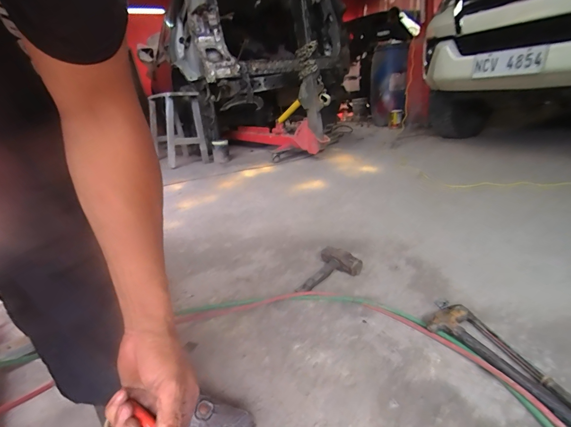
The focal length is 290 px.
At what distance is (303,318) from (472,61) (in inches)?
81.01

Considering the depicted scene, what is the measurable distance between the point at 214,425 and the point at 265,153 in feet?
8.02

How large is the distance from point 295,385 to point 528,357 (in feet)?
1.74

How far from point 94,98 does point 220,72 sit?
2.50m

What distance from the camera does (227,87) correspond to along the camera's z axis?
256.1cm

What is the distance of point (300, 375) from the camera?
2.143 feet

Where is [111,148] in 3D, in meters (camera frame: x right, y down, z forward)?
(-0.177, -0.065, 0.309)

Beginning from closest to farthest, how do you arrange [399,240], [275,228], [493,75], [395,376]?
1. [395,376]
2. [399,240]
3. [275,228]
4. [493,75]

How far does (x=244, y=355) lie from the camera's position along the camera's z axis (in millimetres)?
731

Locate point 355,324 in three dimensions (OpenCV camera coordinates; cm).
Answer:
(19.6, 31.0, 79.8)

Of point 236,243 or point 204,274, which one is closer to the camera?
point 204,274

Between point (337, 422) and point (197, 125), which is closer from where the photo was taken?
point (337, 422)

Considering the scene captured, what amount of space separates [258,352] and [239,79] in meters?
2.30

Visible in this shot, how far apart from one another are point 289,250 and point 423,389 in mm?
674

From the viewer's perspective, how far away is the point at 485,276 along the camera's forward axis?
108.6cm

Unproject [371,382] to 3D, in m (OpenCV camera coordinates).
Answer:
(0.189, 0.374, 0.625)

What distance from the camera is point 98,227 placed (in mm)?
318

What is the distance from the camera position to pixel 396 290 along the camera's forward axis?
3.031 ft

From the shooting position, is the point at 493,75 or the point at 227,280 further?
the point at 493,75

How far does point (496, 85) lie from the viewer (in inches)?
78.20

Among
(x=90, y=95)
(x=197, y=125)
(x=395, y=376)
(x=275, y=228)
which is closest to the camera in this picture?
(x=90, y=95)

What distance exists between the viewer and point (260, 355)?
724 millimetres

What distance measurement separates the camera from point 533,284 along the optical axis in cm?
99.6
